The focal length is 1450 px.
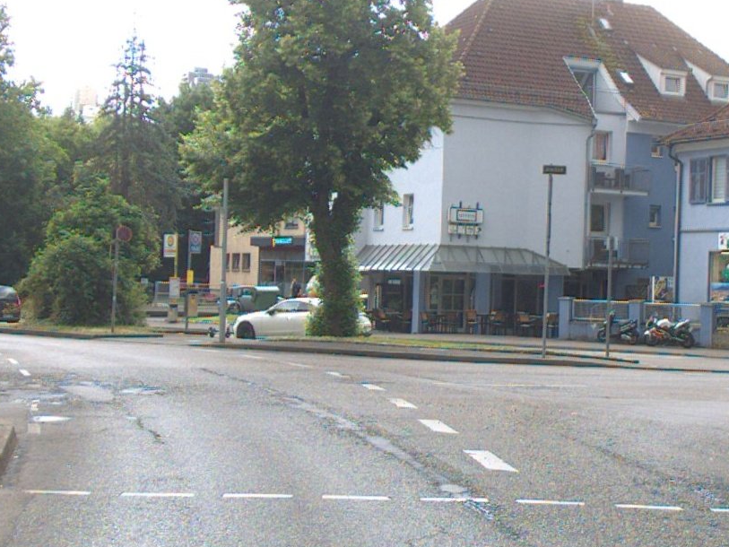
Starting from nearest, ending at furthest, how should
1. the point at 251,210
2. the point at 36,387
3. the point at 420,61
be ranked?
the point at 36,387 < the point at 420,61 < the point at 251,210

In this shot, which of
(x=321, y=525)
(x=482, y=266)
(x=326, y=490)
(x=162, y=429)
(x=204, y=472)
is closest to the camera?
(x=321, y=525)

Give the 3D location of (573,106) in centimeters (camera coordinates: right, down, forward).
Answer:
(845, -646, 5835)

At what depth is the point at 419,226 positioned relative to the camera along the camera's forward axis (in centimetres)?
5824

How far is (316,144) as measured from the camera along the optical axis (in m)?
37.1

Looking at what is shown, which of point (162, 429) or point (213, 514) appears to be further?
point (162, 429)

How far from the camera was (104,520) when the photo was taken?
9097mm

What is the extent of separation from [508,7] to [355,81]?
93.3ft

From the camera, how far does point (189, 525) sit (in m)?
9.06

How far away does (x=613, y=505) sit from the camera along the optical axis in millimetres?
10243

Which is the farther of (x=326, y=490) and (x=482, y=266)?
(x=482, y=266)

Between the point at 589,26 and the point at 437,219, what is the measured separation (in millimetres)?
13114

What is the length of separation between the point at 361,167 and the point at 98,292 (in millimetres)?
9878

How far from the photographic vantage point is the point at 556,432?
1574 centimetres

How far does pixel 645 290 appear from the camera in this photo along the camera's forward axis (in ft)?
201

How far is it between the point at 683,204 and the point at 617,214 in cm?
604

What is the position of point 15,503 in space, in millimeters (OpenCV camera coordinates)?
(-2302, 1447, 9685)

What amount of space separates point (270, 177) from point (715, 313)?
697 inches

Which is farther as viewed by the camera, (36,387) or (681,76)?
(681,76)

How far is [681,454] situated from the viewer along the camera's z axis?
13977mm

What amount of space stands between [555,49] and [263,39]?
28462mm

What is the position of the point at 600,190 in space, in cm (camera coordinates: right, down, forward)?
(951, -320, 5814)

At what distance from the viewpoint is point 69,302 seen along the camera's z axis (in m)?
44.4
